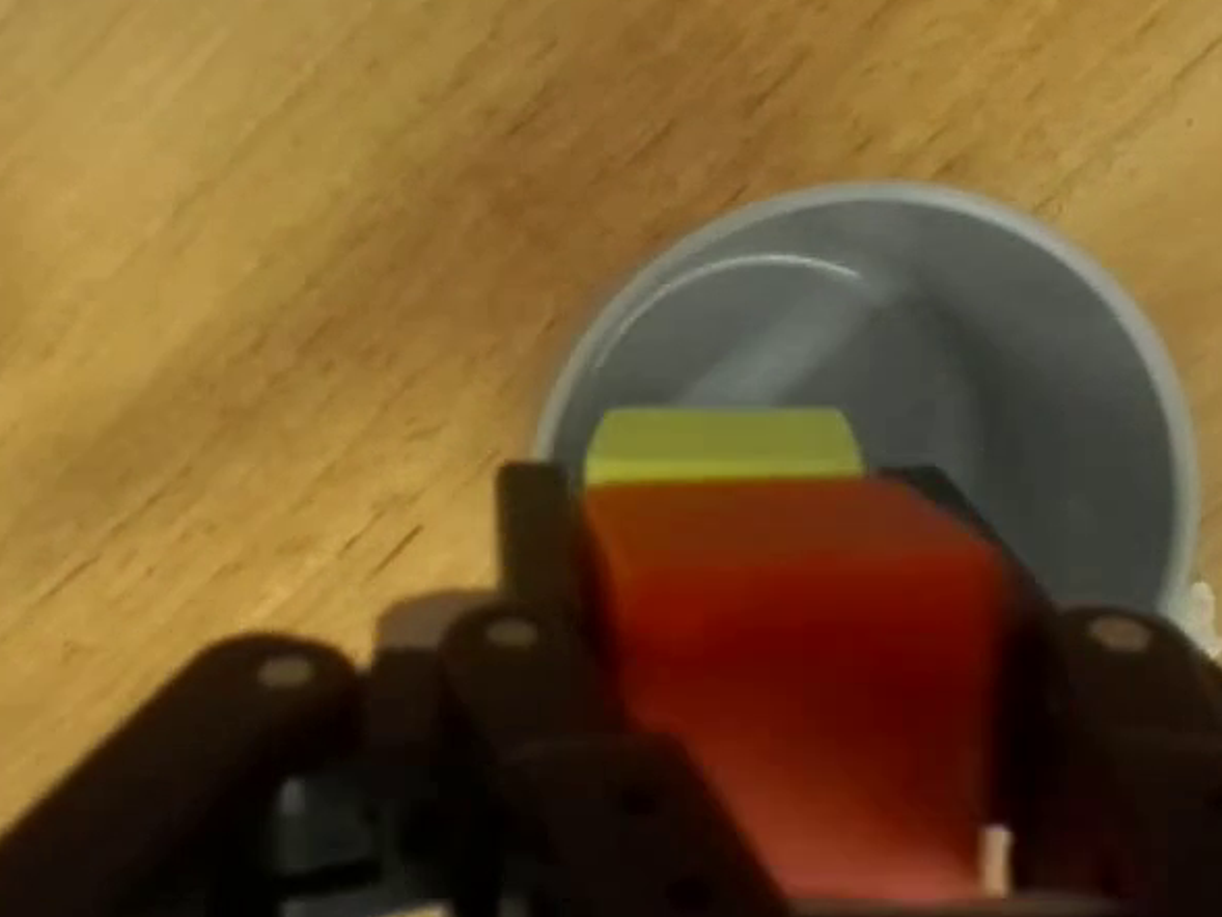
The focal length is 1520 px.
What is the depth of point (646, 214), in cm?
24.5
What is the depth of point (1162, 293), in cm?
25.0
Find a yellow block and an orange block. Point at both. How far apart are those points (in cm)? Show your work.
Yellow block: pixel (727, 442), depth: about 16.3 cm
Orange block: pixel (801, 654), depth: about 12.9 cm
Offset across the image: about 1.7 cm
Depth offset = 16.3 - 12.9 = 3.4 cm
Straight-line distance = sqrt(offset across the image^2 + depth offset^2) = sqrt(1.7^2 + 3.4^2) = 3.8 cm
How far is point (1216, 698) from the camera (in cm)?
11.8
